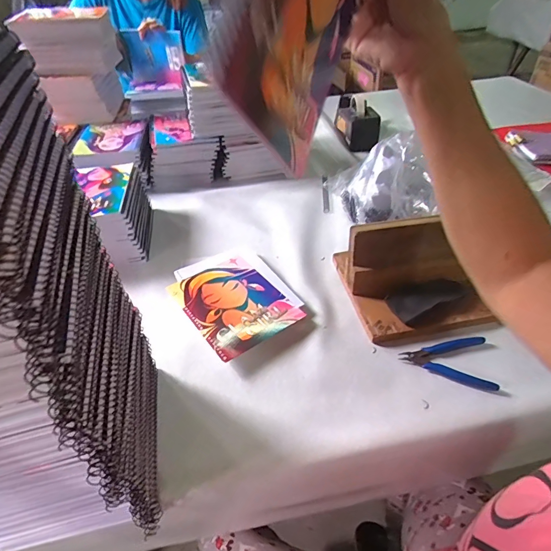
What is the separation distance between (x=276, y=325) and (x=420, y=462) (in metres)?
0.26

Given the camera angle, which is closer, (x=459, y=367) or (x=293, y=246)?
(x=459, y=367)

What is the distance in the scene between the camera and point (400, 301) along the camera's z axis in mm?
595

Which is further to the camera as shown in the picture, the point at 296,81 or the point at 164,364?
the point at 164,364

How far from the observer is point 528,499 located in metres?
0.27

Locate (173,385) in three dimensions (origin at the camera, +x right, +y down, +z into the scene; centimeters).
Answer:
(-14.1, 15.2, 53.1)

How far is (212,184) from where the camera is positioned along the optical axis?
957 millimetres

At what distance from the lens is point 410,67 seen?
11.74 inches

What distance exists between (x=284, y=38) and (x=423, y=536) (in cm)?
61.7

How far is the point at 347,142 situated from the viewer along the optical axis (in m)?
1.04

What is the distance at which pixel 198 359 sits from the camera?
568 millimetres

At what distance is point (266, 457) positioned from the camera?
450 millimetres

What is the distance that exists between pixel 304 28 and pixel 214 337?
0.42m

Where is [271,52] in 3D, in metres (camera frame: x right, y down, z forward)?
(-0.002, -0.125, 0.216)

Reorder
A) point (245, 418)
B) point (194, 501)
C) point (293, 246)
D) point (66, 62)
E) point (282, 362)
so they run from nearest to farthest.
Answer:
point (194, 501)
point (245, 418)
point (282, 362)
point (293, 246)
point (66, 62)

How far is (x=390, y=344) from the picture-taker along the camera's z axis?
56.4 cm

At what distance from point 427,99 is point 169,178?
0.74m

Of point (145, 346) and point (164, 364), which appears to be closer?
point (145, 346)

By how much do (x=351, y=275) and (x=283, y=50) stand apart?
0.42m

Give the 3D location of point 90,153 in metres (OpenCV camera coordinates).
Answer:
(-0.411, -0.272, 0.860)

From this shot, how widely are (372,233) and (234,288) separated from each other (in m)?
0.23

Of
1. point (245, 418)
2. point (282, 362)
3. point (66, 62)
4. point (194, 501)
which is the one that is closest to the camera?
point (194, 501)

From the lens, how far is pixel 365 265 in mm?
591
